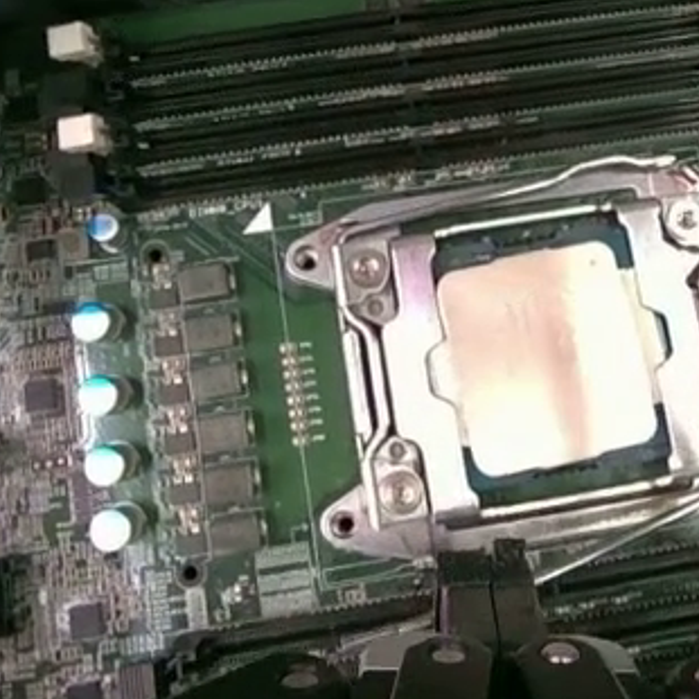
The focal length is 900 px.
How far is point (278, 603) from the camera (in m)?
0.180
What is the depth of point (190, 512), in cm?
18.2
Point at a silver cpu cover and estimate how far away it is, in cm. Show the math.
Location: (517, 364)
Edges: (511, 186), (559, 537)
Size in the image = √((559 - 511)² + (537 - 186)²) = 354 px
Actual size ≈ 7.4 cm
Distance = focal length · actual size / size in the image = 900 · 7.4 / 354 = 18.8 cm
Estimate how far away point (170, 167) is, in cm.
19.5
